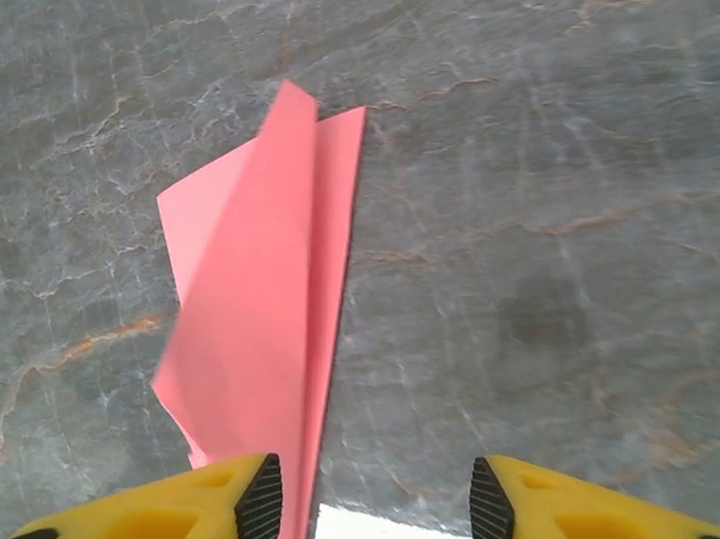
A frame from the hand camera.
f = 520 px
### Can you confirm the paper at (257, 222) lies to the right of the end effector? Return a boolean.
false

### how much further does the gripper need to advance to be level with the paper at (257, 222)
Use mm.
~113 millimetres

